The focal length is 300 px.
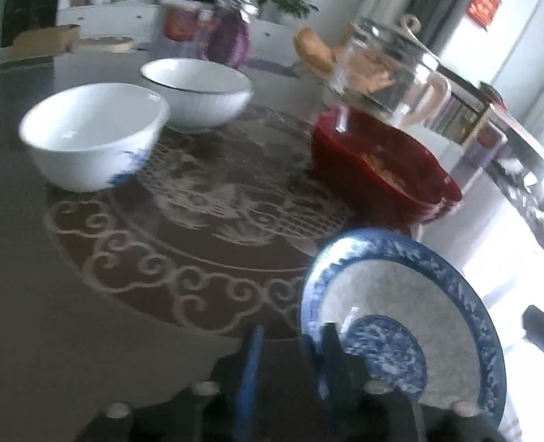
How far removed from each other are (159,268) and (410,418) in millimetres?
160

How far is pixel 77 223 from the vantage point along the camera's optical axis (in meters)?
0.176

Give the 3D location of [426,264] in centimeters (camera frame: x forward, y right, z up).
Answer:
(19.0, 11.1, -2.9)

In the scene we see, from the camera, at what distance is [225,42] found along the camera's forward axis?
0.357 metres

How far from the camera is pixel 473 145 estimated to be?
1.977 ft

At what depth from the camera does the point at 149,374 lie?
12.6 centimetres

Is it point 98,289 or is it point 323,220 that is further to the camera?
point 323,220

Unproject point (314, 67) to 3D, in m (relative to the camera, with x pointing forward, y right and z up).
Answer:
(1.674, 0.251, 0.976)

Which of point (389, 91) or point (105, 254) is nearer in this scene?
point (105, 254)

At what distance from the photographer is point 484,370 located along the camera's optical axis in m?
0.140

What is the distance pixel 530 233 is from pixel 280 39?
2647 millimetres

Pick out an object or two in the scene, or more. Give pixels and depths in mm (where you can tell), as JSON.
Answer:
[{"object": "red bowls", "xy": [382, 163], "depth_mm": 342}, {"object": "glass jug", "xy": [387, 72]}, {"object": "patterned lace mat", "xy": [190, 234]}]

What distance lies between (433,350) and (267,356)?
117 mm

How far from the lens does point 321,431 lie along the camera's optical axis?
0.420 ft

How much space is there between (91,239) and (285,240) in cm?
14.2

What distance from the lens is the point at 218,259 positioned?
19.3 centimetres

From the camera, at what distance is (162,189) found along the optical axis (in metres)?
0.224
